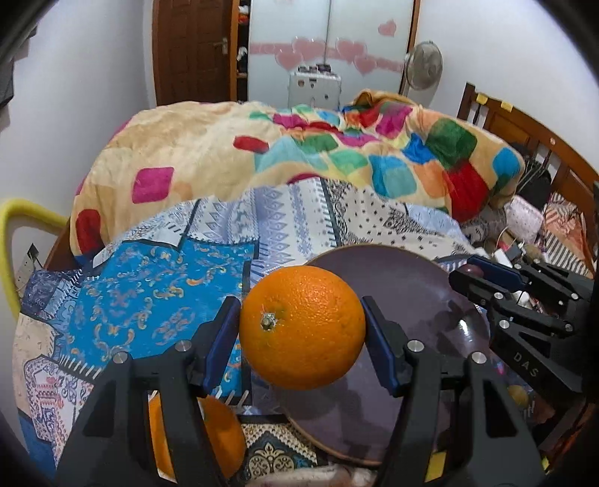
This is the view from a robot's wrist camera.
Okay, pixel <373, 114> versus pixel <208, 99>: which one's closer to the camera?
(a) pixel <208, 99>
(b) pixel <373, 114>
Answer: b
Could you check which is nearer to the camera, pixel <177, 271> or pixel <188, 153>?
(a) pixel <177, 271>
(b) pixel <188, 153>
Answer: a
How much further away from here is pixel <240, 191> than pixel <258, 366>?
(a) 0.444 m
(b) 0.656 m
(c) 0.300 m
Answer: c
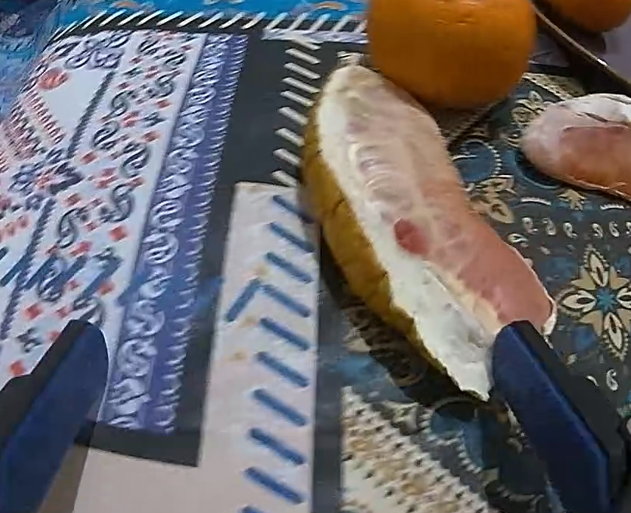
Okay, pixel <26, 254> versus pixel <26, 29>: which one's closer to the camera?
(a) pixel <26, 29>
(b) pixel <26, 254>
Answer: b
Could you check which is nearer to the camera, pixel <329, 129> or pixel <263, 121>?
(a) pixel <329, 129>
(b) pixel <263, 121>
Answer: a
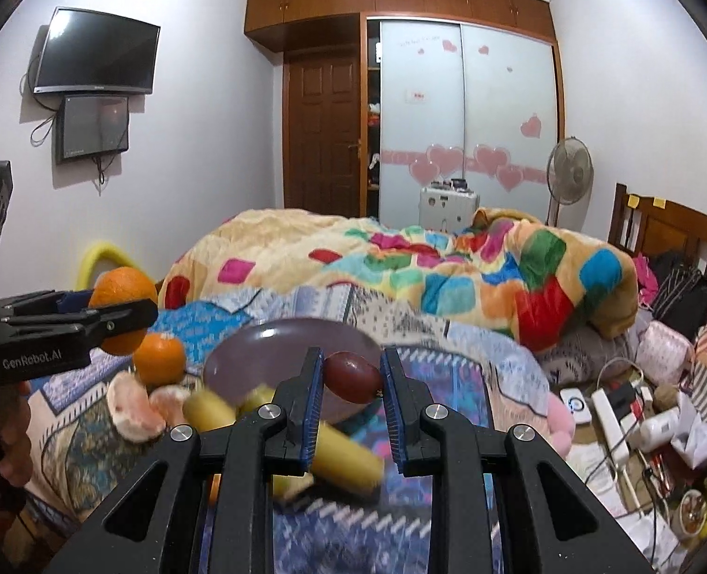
Okay, pixel <452, 177> versus pixel <391, 394>: which one's closer to the camera?
(a) pixel <452, 177>
(b) pixel <391, 394>
Answer: b
Could you check which is nearer to the camera, pixel <340, 294> or pixel <592, 214>?
(a) pixel <340, 294>
(b) pixel <592, 214>
Answer: a
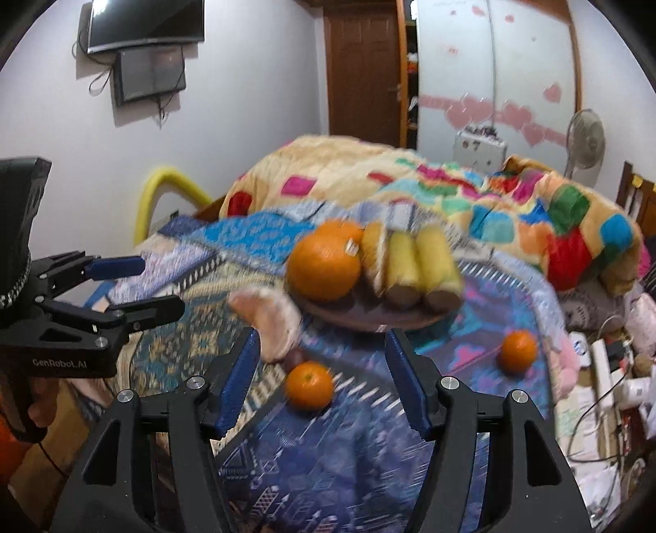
Okay, pixel <313, 172> versus pixel <424, 101>: which one's closer to the camera?
(a) pixel <313, 172>
(b) pixel <424, 101>
Answer: a
Could you check which is nearer to the camera, pixel <502, 133> or pixel <237, 307>?
(a) pixel <502, 133>
(b) pixel <237, 307>
Answer: b
